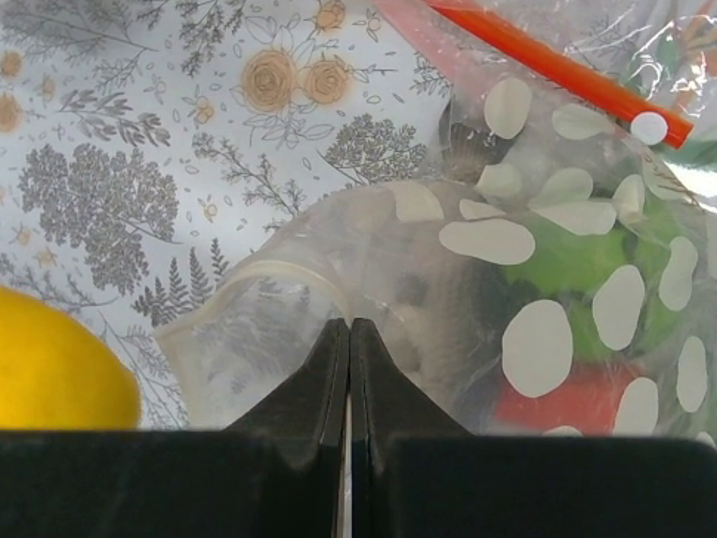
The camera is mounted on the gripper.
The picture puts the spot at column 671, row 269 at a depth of 203 millimeters.
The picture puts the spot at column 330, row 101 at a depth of 352 millimeters.
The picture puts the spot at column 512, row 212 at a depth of 193 millimeters.
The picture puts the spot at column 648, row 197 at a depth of 221 millimeters.
